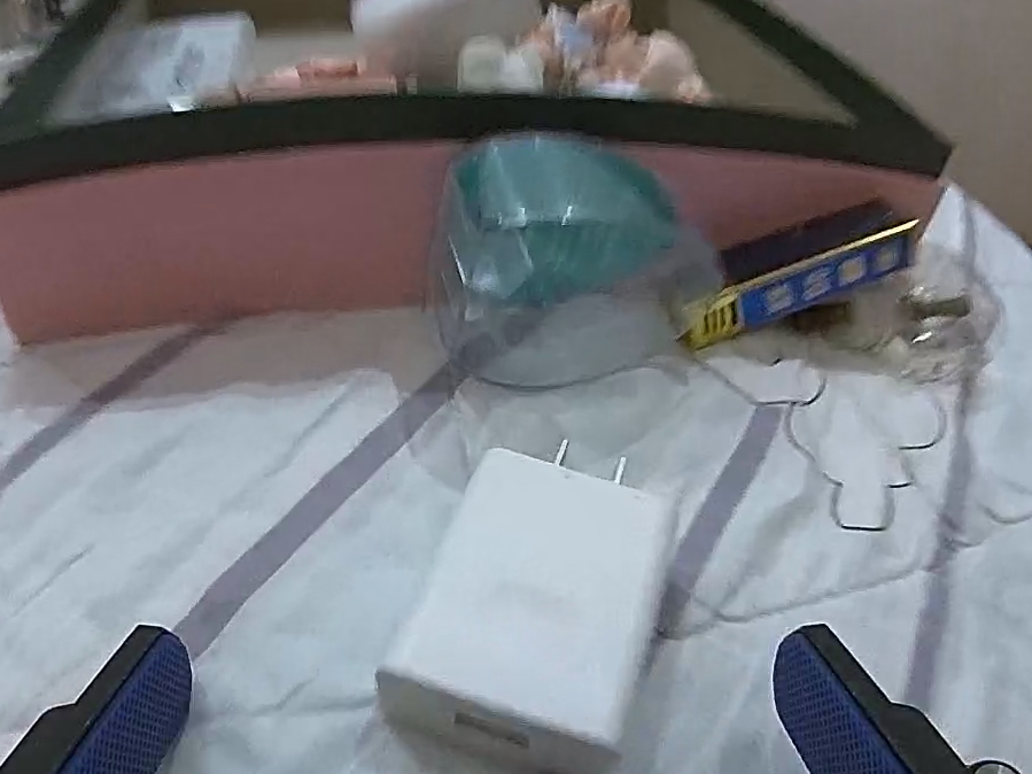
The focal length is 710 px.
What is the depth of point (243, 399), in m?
0.154
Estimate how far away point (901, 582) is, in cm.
13.8
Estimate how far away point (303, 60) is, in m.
0.280
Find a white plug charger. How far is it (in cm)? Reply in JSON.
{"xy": [521, 653], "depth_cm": 10.2}
